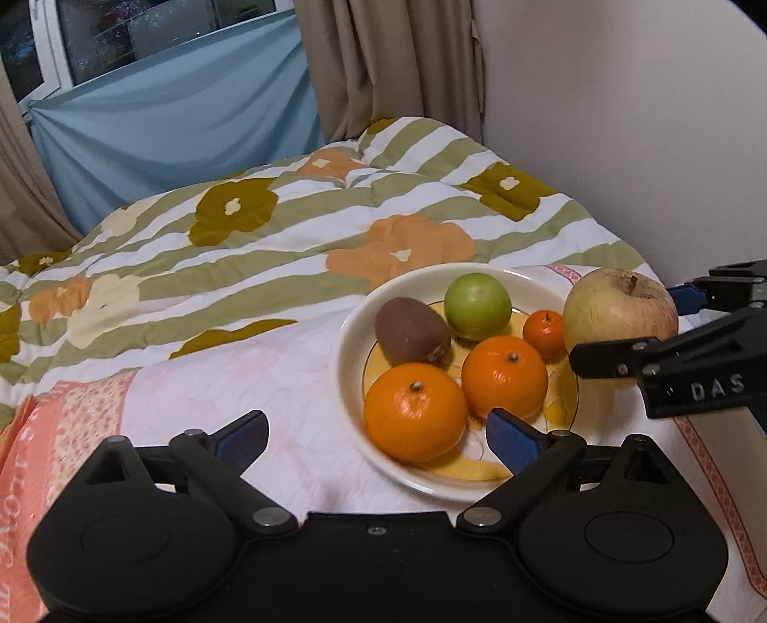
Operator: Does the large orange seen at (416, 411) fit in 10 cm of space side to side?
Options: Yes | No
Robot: Yes
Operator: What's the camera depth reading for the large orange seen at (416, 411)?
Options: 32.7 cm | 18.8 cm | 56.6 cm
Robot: 18.8 cm
